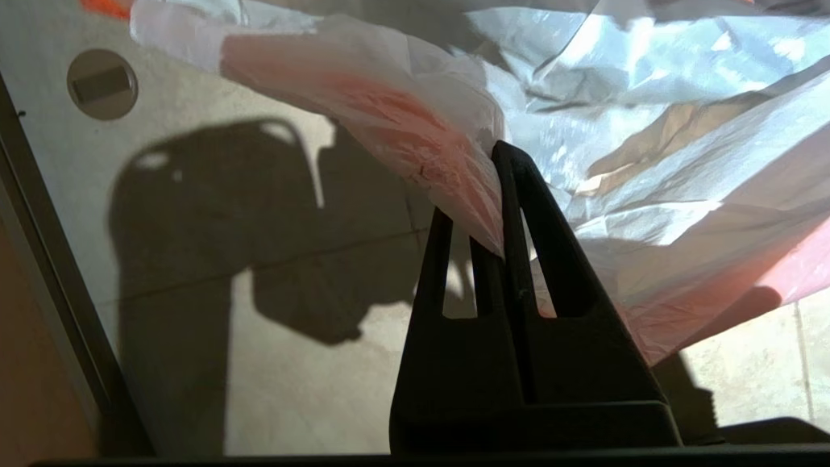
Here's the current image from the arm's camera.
Tell me how wide the round floor drain is. Use metres. Answer in a sentence.
In reality, the round floor drain is 0.061 m wide.
From this vantage point, how far off is the round floor drain? Use metres. Answer in a sentence.
The estimated depth of the round floor drain from the camera is 0.450 m.
